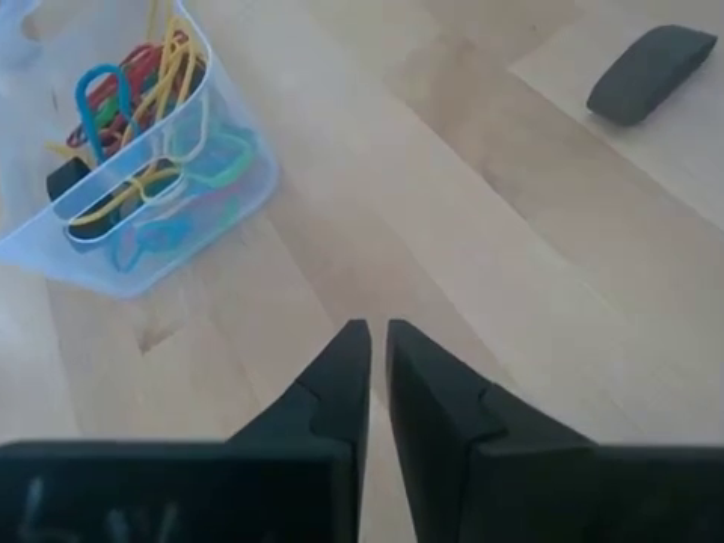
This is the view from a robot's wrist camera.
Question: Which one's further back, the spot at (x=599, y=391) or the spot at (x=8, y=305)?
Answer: spot at (x=8, y=305)

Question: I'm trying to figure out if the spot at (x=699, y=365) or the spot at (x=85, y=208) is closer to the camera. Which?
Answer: spot at (x=699, y=365)

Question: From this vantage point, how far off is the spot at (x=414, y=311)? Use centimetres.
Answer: 21.0

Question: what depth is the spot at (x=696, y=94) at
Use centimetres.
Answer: 21.1

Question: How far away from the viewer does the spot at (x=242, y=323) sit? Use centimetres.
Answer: 23.5

